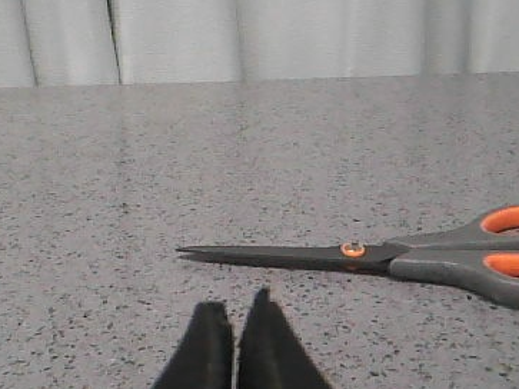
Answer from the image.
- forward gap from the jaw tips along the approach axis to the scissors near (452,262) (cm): 16.9
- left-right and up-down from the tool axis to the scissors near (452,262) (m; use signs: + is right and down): [0.095, 0.079]
